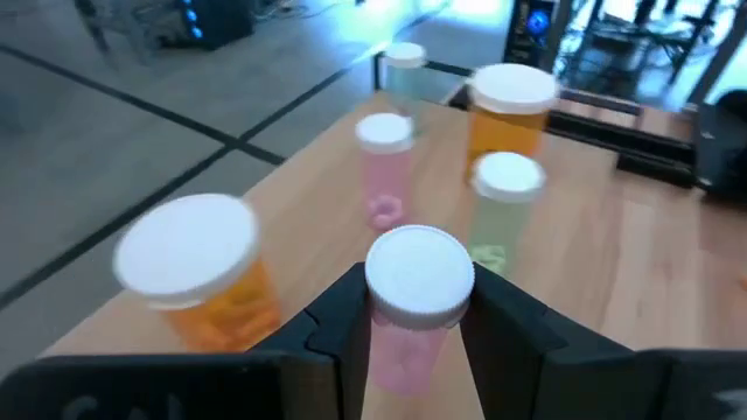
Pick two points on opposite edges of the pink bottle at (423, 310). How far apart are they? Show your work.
Actual size ≈ 2.1 cm
Opposite edges: (374, 310), (465, 310)
Size in the image = 465 - 374 = 91 px
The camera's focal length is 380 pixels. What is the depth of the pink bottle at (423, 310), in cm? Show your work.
Depth = focal length * actual size / size in the image = 380 * 2.1 / 91 = 8.8 cm
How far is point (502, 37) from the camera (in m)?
2.743
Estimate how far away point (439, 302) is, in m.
0.085
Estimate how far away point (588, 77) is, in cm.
227.1
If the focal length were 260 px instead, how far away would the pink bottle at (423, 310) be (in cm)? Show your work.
Depth = focal length * actual size / size in the image = 260 * 2.1 / 91 = 6.0 cm
